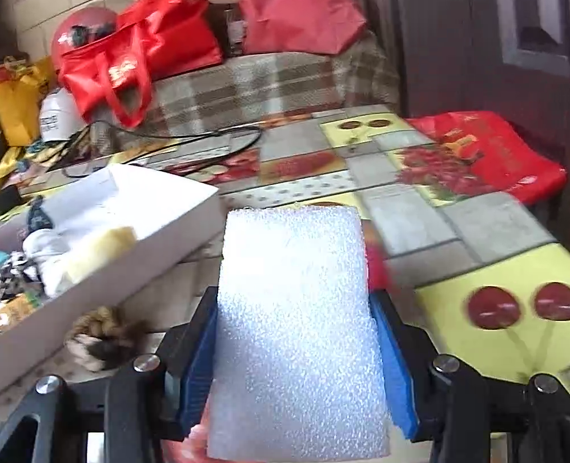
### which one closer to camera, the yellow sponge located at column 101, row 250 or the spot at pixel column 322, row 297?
The spot at pixel column 322, row 297.

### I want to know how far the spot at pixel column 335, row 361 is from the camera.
9.9 cm.

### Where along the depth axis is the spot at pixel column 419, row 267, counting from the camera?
23.5 cm.

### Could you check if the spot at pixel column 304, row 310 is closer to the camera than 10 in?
Yep.

